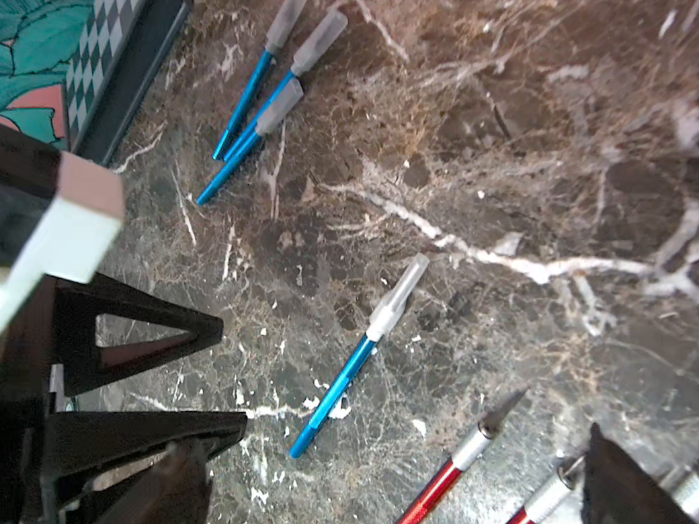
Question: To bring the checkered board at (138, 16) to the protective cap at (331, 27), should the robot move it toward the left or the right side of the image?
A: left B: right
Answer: B

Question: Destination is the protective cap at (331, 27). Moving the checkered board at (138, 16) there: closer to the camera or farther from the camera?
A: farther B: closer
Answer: B

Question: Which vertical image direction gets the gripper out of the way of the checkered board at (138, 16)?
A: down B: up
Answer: A

